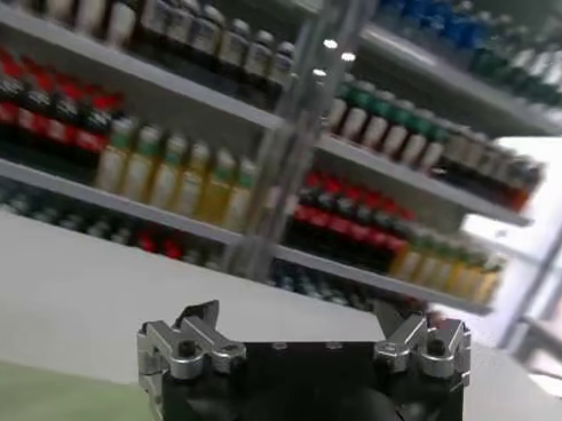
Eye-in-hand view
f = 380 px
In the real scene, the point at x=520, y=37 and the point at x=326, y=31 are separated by 727 mm, point to point.
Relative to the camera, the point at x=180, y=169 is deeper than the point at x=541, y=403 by 421 mm.
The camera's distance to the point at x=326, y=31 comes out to 1012 mm.
